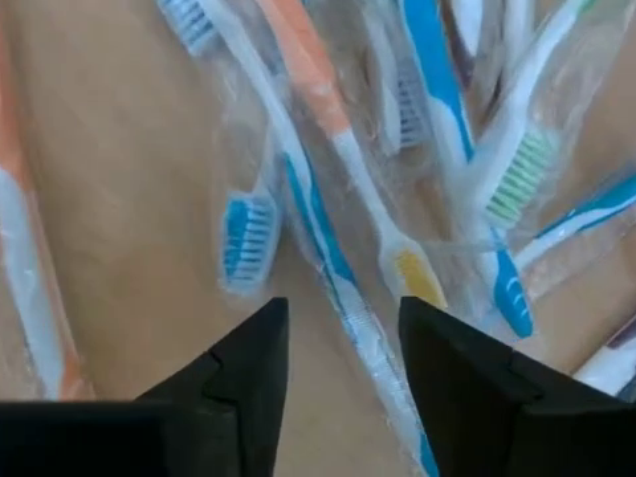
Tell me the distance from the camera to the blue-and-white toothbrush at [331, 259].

123 millimetres.

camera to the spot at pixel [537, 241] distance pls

144 millimetres.

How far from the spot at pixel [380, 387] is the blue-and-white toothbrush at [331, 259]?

47 millimetres.

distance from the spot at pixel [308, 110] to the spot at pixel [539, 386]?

87 millimetres.

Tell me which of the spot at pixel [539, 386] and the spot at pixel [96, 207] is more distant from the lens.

The spot at pixel [96, 207].

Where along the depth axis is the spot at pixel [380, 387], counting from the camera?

137 millimetres.

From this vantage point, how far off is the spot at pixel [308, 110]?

119 millimetres.

